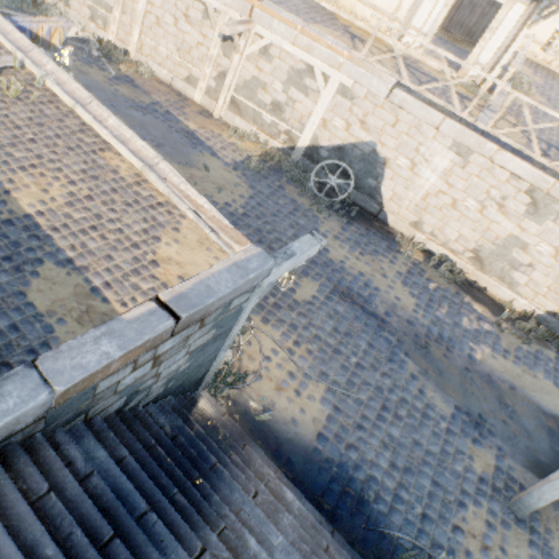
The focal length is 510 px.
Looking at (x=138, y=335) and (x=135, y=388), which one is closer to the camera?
(x=138, y=335)

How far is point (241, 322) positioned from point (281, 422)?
2476mm

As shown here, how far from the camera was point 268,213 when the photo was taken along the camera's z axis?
42.0 feet

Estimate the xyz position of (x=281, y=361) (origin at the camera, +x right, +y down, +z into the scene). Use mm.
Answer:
(-31, 1485, 9676)

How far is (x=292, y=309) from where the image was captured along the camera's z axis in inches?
423

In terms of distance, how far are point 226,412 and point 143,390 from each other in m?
2.75

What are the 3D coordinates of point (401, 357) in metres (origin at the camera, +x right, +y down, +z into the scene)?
(2.45, 1.59, 11.13)

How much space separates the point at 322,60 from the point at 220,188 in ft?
14.3

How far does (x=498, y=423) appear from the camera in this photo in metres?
11.0

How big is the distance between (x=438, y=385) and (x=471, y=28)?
1499 cm

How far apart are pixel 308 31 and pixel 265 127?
2931 millimetres

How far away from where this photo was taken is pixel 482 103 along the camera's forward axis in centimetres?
1480

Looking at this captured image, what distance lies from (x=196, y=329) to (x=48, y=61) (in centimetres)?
477

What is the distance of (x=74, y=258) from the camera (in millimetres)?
5005

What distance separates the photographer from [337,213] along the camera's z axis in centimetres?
1410

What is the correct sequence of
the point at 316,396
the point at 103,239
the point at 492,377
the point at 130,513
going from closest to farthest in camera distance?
1. the point at 130,513
2. the point at 103,239
3. the point at 316,396
4. the point at 492,377

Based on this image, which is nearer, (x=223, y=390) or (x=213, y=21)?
(x=223, y=390)

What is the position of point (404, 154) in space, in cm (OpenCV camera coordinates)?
(316, -330, 1363)

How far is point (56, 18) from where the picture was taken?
8.91 metres

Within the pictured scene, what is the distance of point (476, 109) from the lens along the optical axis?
1411 cm

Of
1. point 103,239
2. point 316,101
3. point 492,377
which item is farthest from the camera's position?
point 316,101

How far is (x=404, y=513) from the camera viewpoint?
8.62 meters

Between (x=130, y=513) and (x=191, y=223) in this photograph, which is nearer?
(x=130, y=513)
